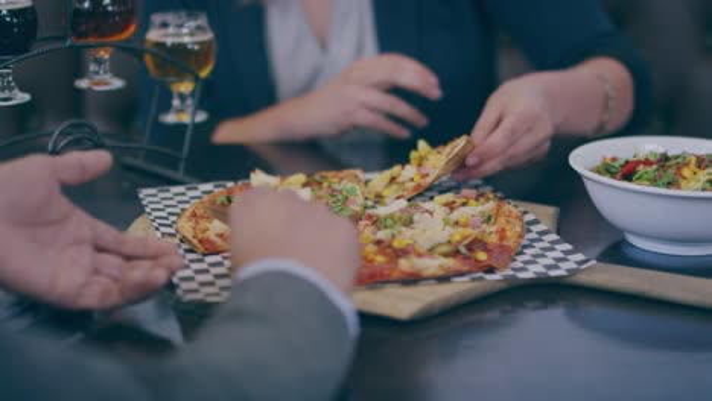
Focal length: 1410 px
Input: distance from the checkered paper liner @ (218, 266) to the pizza @ (390, 216) in cm?
Output: 17
Input: How long is the pizza @ (390, 216), measured along its longest visible side in cm?
Output: 30
Input: distance from camera to the checkered paper liner in cm?
Output: 119
